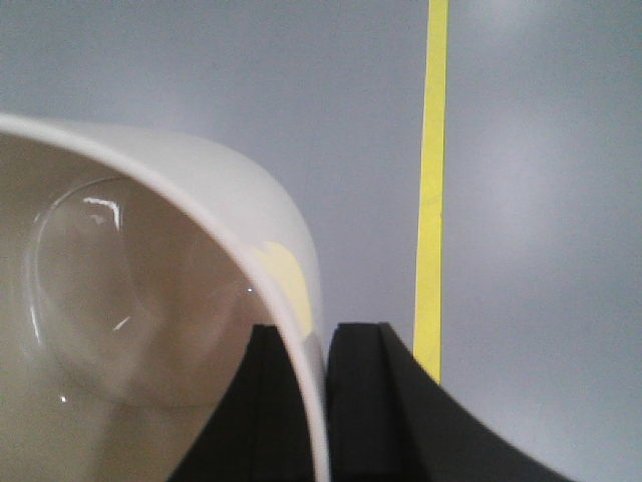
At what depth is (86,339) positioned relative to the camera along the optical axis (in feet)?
0.614

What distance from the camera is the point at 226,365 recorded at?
0.182 meters

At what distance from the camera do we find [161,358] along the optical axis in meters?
0.189

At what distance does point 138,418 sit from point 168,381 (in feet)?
0.058

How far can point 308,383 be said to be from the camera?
0.269ft

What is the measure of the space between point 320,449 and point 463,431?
2.2 centimetres

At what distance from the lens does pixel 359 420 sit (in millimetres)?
86

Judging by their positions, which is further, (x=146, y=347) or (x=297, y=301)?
(x=146, y=347)

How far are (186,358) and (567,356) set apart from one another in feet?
3.909

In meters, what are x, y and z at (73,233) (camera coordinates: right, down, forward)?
(-0.086, 0.003, 0.173)

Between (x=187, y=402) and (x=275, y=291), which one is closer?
(x=275, y=291)

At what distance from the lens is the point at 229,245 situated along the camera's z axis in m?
0.084

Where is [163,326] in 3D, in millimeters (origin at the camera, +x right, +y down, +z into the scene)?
(-60, 39, 192)

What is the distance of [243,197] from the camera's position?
0.109 meters

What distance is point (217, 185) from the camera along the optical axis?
0.335 ft

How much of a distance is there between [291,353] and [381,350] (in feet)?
0.082

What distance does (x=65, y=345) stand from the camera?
0.611ft

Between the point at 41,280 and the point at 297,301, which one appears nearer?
the point at 297,301

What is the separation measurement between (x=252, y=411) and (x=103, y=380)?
0.132 metres

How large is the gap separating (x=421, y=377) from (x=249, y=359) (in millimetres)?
33

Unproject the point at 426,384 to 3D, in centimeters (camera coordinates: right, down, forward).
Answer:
(1.9, 2.9, 9.0)
